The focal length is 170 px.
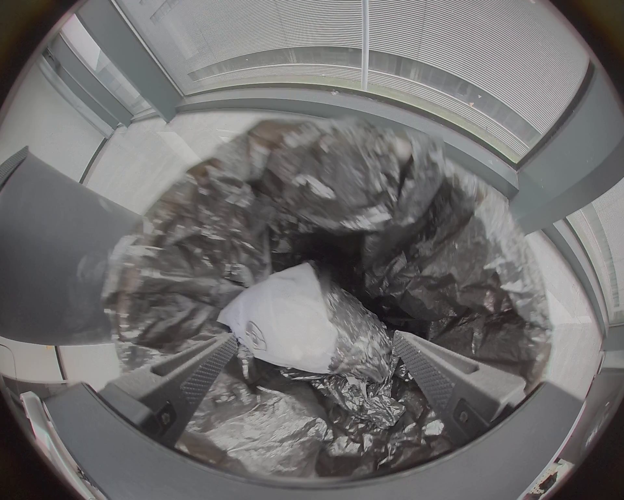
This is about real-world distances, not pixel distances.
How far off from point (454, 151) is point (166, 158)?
0.909m

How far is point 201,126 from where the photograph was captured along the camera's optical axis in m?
0.478

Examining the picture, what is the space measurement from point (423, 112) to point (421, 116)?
0.018m

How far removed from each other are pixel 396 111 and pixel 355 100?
10.3cm

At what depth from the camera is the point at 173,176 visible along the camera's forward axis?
42.4 centimetres

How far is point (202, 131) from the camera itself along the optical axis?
46.3 centimetres

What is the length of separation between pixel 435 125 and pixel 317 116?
29.7cm

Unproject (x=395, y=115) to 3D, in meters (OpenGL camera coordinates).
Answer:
(0.187, 0.307, -0.293)

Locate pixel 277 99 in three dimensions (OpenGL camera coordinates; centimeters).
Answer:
(-10.1, 43.6, -37.8)

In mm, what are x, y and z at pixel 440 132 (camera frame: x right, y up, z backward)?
(279, 259, -265)

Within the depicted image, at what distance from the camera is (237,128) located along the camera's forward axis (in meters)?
0.423

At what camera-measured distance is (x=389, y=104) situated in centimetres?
30.1

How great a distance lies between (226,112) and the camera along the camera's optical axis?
0.468 meters

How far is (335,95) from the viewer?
333 mm

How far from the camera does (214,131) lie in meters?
0.445

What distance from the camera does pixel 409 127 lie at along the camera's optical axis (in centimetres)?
28.5

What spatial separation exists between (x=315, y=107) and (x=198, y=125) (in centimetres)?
48.2

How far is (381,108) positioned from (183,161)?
0.601 m
